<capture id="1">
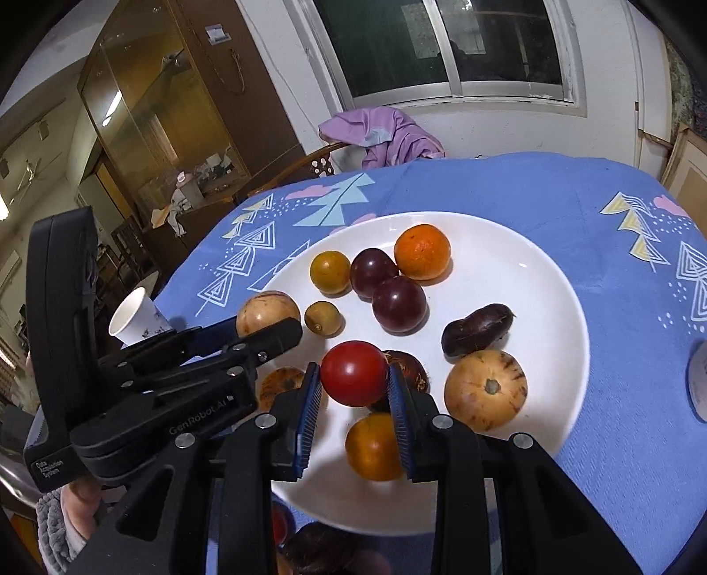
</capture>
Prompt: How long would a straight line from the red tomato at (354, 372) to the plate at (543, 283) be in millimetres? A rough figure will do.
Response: 153 millimeters

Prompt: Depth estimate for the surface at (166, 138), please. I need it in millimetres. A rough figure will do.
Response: 987 millimeters

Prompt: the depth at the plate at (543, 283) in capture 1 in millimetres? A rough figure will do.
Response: 162 millimeters

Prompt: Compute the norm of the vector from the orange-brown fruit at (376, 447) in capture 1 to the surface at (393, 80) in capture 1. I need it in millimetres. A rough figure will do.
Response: 1427 millimeters

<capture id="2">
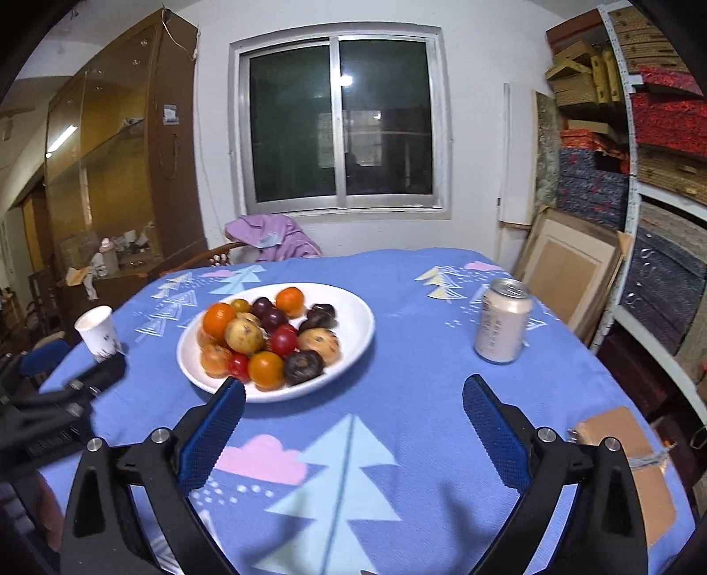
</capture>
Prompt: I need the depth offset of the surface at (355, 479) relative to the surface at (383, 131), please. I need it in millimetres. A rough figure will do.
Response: -1095 millimeters

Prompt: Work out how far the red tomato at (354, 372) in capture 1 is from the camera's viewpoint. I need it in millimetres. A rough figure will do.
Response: 109 millimeters

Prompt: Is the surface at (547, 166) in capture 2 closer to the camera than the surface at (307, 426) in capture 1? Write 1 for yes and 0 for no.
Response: 0

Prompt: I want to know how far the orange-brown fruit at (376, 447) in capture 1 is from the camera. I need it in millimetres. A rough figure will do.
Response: 117 millimeters

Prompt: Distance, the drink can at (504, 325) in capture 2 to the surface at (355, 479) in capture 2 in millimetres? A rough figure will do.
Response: 221 millimeters

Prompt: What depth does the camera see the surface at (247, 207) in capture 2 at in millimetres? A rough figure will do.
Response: 1466 millimeters

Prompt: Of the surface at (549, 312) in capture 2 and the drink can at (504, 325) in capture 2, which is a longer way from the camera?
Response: the surface at (549, 312) in capture 2

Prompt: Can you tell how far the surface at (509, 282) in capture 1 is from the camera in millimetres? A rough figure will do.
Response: 189 millimeters

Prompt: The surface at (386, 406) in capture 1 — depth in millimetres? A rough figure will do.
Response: 140 millimeters

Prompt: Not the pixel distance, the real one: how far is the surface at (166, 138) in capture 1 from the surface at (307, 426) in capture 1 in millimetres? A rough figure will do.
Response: 1620 millimeters

